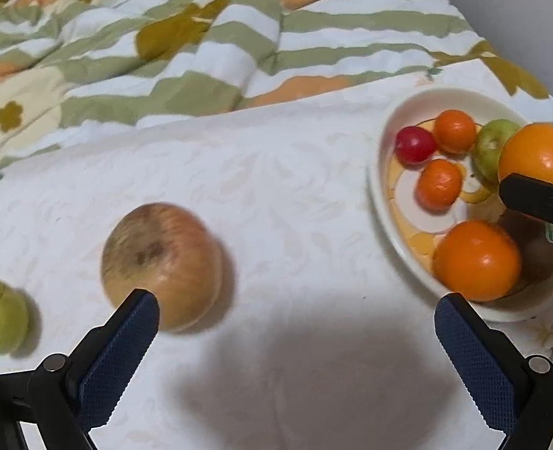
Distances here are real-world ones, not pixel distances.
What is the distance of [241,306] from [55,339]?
0.474 feet

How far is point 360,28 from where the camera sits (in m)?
0.583

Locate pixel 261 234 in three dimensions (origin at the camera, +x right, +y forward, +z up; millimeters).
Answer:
(-11, 224, -6)

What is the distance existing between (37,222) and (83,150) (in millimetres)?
77

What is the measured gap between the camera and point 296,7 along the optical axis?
60.6 cm

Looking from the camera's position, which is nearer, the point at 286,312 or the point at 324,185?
the point at 286,312

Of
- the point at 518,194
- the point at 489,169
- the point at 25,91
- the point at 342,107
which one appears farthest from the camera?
the point at 25,91

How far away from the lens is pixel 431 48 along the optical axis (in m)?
0.552

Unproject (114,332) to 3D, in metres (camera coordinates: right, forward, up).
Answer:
(-0.047, 0.083, -0.031)

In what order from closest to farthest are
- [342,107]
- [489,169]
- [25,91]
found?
[489,169], [342,107], [25,91]

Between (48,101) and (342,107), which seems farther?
(48,101)

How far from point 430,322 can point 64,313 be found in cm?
25.9

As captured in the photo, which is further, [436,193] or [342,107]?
[342,107]

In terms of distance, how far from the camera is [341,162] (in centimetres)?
24.5

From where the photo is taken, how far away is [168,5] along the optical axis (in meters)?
0.591

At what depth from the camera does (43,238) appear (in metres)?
0.218

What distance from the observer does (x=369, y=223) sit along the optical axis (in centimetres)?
22.7

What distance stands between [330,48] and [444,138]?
1.400ft

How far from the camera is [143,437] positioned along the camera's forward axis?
17.1 cm

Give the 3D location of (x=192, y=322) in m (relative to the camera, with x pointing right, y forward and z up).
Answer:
(-0.047, 0.172, -0.054)

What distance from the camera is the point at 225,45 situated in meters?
0.452

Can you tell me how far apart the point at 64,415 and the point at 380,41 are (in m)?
0.691

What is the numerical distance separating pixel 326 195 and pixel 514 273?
141 millimetres
